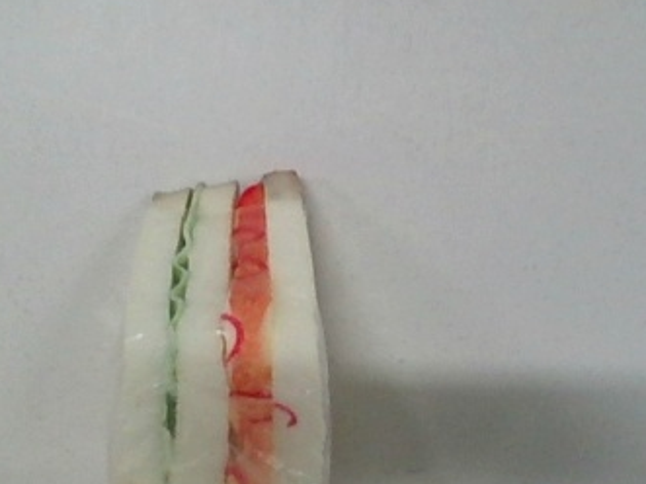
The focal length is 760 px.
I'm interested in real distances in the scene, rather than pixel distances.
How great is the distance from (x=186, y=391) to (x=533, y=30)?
0.15 metres

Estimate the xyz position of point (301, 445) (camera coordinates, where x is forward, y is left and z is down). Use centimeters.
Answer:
(17.1, 0.5, 4.7)

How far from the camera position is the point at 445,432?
23.9 centimetres

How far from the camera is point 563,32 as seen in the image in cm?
23.7

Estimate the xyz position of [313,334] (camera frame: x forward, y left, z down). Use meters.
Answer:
(0.183, 0.002, 0.023)

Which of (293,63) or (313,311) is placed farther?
(293,63)

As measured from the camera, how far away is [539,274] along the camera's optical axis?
0.24 m

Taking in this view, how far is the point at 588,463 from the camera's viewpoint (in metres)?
0.24

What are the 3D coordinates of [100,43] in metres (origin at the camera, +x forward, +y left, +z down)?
(0.236, 0.068, -0.060)

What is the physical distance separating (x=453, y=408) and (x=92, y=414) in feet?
0.38

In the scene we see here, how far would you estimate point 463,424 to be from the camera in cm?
23.9

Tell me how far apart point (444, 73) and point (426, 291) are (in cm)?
6.8

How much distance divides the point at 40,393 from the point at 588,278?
0.18m

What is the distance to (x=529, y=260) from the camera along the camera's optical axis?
23.8cm

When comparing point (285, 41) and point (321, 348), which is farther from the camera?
point (285, 41)

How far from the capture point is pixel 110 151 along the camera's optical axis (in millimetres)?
237

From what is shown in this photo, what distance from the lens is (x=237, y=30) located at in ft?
0.78

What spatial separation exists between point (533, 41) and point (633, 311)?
9.0 centimetres

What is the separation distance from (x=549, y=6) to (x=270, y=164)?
9.9cm

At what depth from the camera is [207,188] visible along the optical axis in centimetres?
23.3
